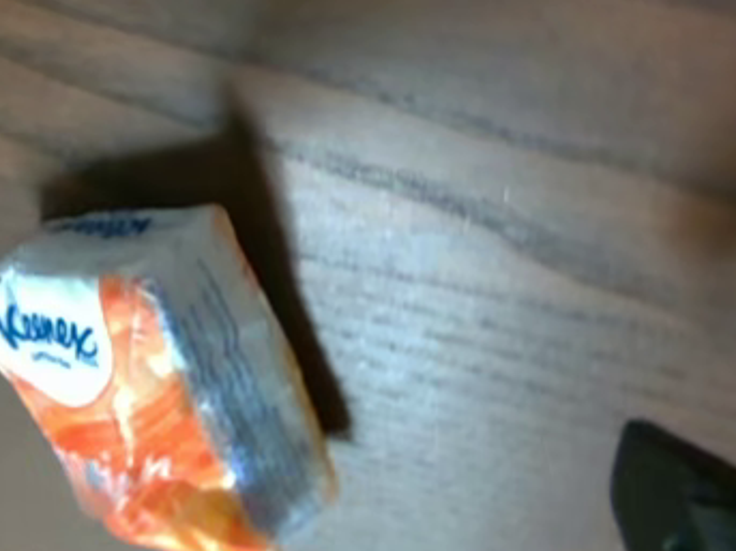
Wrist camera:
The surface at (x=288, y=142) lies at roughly 0.119 m from the camera.
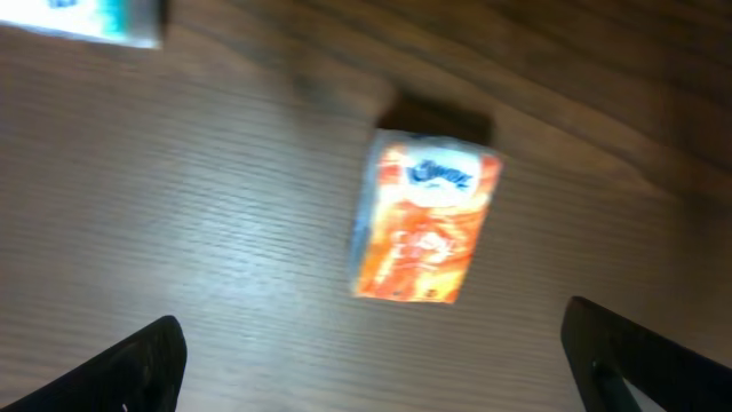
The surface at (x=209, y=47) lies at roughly 0.150 m from the camera.
